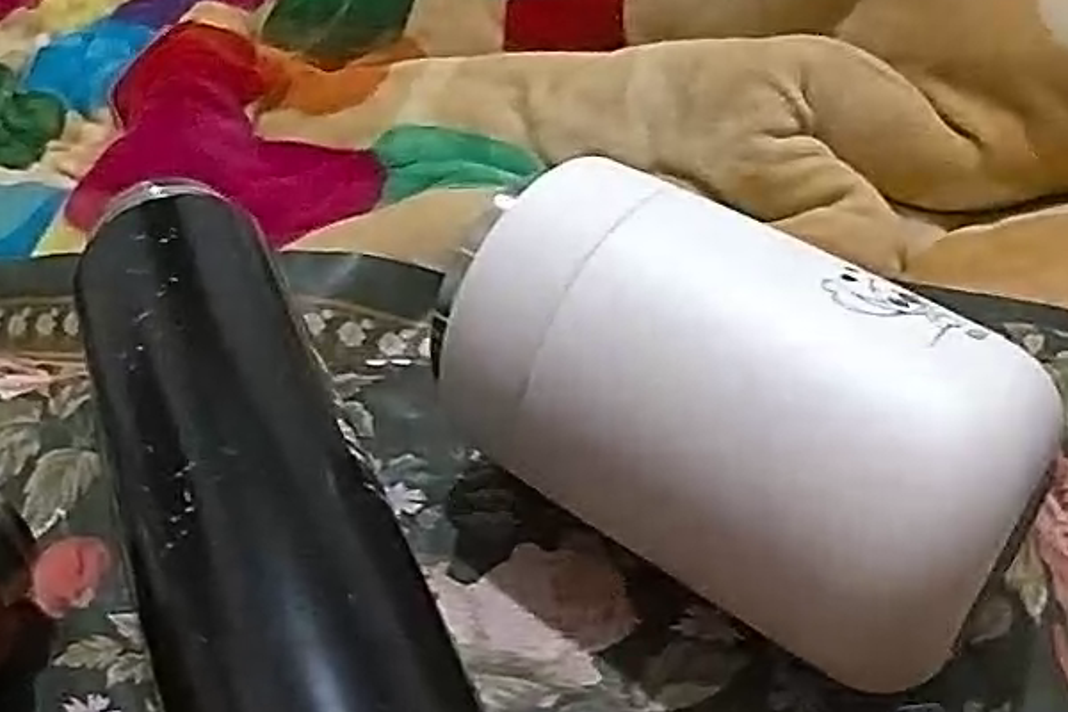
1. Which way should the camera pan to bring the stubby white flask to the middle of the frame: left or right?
right
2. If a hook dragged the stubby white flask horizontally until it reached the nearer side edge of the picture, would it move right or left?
right
